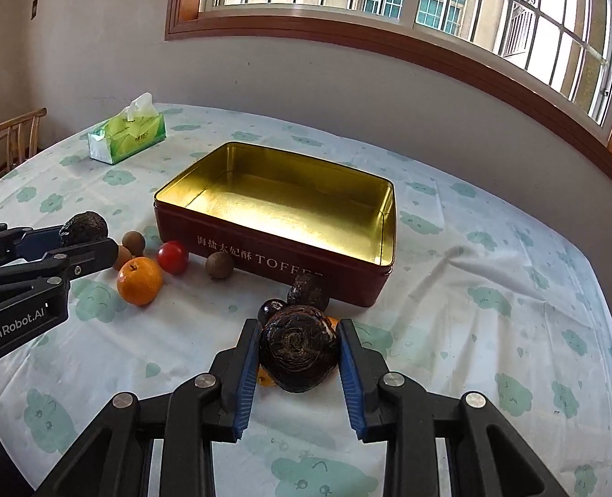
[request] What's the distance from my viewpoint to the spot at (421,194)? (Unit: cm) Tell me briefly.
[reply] 45 cm or so.
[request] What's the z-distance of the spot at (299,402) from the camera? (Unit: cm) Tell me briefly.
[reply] 17 cm from the camera.
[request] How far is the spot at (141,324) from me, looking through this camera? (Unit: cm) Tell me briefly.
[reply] Estimated at 20 cm.
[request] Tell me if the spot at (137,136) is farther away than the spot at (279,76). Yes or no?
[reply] no
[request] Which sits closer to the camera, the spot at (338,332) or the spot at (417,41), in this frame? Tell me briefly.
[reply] The spot at (338,332) sits closer.
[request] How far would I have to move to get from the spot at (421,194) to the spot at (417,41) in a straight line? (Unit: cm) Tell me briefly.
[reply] 40 cm
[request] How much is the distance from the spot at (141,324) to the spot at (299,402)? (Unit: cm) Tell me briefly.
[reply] About 14 cm apart.
